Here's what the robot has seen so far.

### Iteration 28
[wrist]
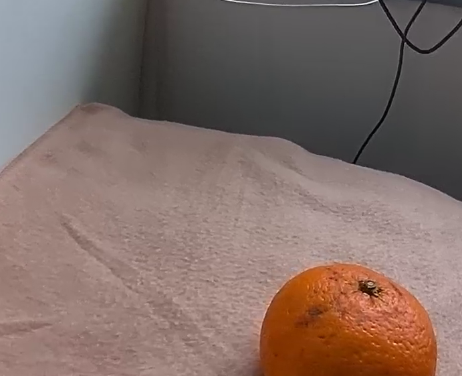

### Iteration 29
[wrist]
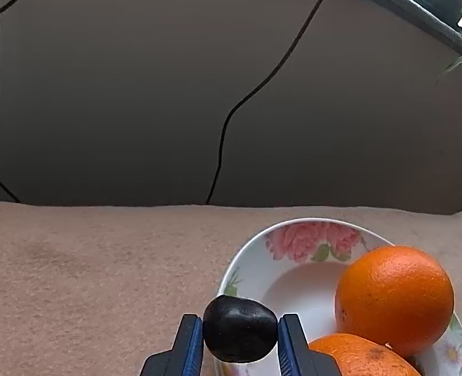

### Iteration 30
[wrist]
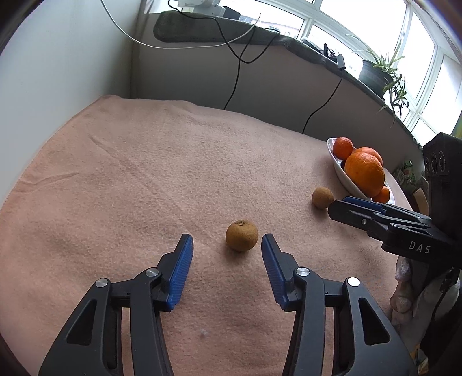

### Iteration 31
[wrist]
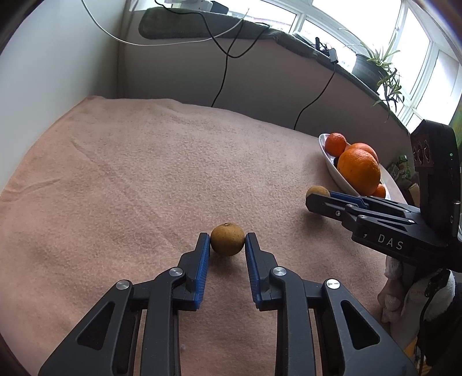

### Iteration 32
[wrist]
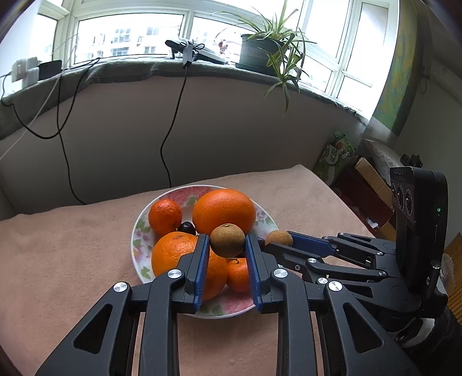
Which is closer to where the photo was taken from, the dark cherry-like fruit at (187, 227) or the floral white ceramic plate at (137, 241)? floral white ceramic plate
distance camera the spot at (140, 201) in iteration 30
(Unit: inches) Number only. 5.5
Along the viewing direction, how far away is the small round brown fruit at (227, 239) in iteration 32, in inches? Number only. 4.5
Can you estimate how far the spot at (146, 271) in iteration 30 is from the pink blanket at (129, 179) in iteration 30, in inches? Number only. 4.3
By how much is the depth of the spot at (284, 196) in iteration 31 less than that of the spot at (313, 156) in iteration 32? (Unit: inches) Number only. 21.6
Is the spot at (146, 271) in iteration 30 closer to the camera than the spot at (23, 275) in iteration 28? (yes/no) Yes
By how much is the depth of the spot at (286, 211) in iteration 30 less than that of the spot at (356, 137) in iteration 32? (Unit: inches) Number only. 26.8
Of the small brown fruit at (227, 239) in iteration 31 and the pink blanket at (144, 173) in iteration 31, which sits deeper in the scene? pink blanket
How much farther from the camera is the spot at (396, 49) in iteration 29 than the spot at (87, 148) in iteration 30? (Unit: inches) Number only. 7.9
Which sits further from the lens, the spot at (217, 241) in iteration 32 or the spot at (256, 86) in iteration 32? spot at (256, 86) in iteration 32
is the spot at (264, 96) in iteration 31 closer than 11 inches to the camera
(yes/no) No
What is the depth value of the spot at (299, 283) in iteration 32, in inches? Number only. 2.7
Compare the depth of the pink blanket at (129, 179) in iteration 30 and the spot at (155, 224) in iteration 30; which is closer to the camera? spot at (155, 224) in iteration 30
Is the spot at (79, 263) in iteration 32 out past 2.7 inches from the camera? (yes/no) Yes
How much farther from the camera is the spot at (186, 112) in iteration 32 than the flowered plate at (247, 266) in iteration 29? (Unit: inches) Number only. 7.1
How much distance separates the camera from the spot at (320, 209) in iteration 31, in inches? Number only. 6.1
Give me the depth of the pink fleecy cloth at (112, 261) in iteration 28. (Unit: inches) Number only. 8.1
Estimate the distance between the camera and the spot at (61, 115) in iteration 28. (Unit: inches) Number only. 12.5
